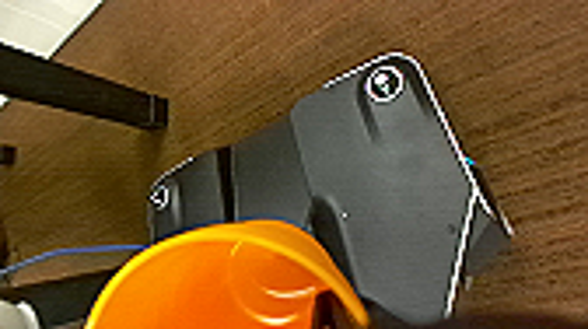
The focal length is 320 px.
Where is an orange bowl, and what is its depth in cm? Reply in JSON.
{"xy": [218, 281], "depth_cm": 15.4}
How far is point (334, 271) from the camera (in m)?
0.12
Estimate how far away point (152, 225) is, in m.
0.73
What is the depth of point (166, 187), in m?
0.73
